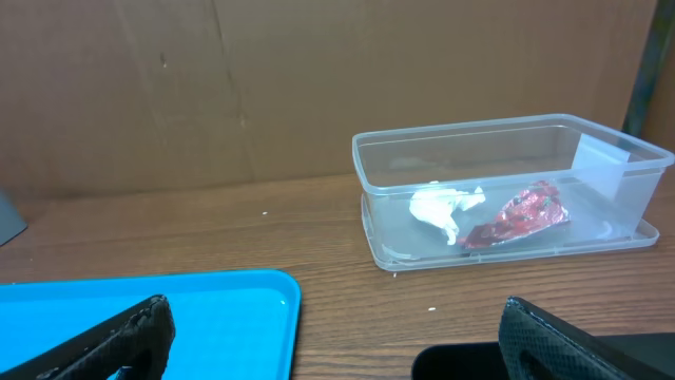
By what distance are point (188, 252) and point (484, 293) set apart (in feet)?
1.200

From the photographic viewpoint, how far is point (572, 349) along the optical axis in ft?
0.218

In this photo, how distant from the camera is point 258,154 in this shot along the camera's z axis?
0.620 meters

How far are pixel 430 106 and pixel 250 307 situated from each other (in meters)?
0.428

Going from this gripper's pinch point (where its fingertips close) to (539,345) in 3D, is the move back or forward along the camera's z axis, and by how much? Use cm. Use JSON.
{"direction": "back", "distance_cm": 1.8}

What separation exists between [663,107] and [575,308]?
1.584 feet

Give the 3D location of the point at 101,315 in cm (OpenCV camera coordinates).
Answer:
(-24.7, 13.4, 35.9)

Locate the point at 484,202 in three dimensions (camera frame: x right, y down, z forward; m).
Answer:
(0.152, 0.014, 0.345)

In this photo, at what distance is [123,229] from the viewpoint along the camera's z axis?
53.3 cm

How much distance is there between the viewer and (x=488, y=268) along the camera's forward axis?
37.1 centimetres

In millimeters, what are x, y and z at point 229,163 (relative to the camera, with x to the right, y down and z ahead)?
(-192, -46, 627)

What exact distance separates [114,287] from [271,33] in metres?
0.409

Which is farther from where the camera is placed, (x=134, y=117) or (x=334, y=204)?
(x=134, y=117)

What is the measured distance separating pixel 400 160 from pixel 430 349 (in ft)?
1.018

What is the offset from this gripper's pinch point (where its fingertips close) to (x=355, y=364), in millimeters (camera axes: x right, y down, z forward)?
(18, 112, 189)

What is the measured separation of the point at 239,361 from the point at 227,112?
1.360ft

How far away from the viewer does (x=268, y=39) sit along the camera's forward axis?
1.740 ft

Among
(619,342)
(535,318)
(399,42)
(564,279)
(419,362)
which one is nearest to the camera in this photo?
(535,318)

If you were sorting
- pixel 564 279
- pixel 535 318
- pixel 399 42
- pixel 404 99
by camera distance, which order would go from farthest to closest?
1. pixel 404 99
2. pixel 399 42
3. pixel 564 279
4. pixel 535 318

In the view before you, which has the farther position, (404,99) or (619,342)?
(404,99)

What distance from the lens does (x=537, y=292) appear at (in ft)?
1.094

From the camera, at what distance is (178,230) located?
1.681 ft

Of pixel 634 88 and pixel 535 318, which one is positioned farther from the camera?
pixel 634 88

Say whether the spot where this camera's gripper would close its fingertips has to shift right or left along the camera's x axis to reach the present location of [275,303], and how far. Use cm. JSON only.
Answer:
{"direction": "left", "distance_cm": 6.0}

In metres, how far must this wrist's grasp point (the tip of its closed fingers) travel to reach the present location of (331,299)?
0.272

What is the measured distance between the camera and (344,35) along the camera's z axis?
1.735 feet

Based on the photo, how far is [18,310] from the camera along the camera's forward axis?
0.379m
